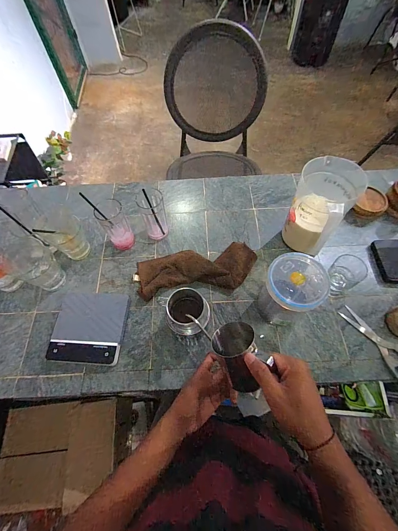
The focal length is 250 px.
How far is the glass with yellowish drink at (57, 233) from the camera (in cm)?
66.2
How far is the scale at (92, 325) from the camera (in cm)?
59.1
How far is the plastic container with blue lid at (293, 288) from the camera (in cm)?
54.4
